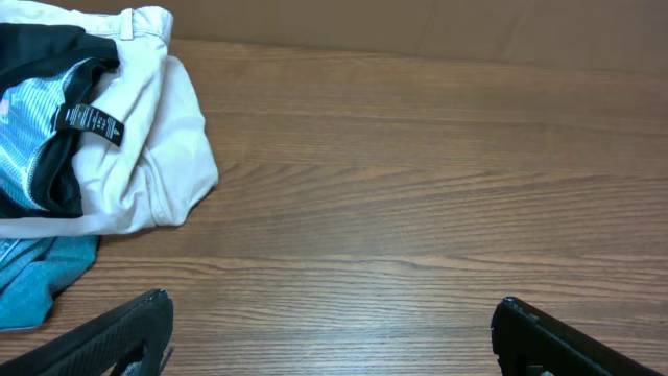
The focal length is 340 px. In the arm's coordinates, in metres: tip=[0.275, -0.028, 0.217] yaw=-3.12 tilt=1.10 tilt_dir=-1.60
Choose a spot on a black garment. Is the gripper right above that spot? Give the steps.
Black garment: at (43, 48)
Spot straight below the gripper: below the image
Gap right in the image ≈ -0.258 m
Gap up in the image ≈ 0.254 m
Image right, in the arm's axes = (cos(yaw), sin(yaw)) = (cos(-3.12), sin(-3.12)) = (-1.000, -0.022)
Image up, in the arm's axes = (-sin(yaw), cos(yaw)) = (0.022, -1.000)
Move = gap right * image right + gap up * image up = -0.258 * (-1.000, -0.022) + 0.254 * (0.022, -1.000) = (0.264, -0.248) m
Target = tip + move = (0.275, -0.028) + (0.264, -0.248) = (0.539, -0.276) m
Length of the move = sqrt(0.264^2 + (-0.248)^2) = 0.362 m
Lined up (within 0.02 m)? 0.362 >= 0.02, so no
